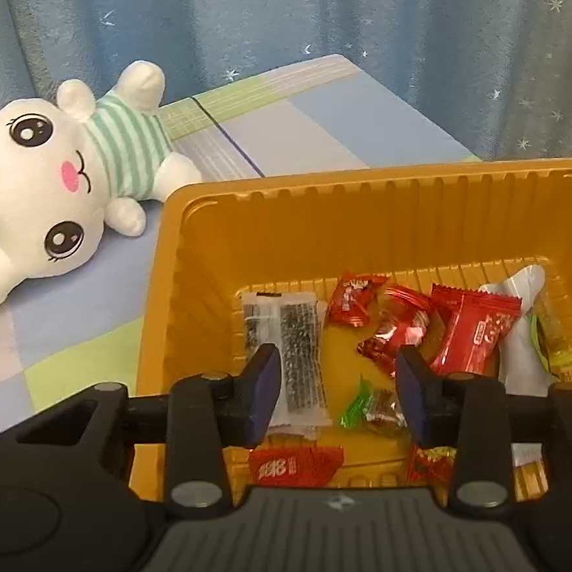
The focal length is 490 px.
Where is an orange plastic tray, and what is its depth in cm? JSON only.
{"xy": [467, 225], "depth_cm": 30.0}
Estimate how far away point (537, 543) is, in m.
0.05
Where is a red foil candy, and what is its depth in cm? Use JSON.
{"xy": [354, 292], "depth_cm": 28.3}
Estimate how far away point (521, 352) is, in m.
0.24
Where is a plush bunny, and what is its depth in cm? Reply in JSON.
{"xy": [49, 175], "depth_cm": 26.6}
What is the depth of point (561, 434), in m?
0.08
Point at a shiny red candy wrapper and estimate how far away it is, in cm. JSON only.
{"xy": [405, 319], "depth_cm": 26.7}
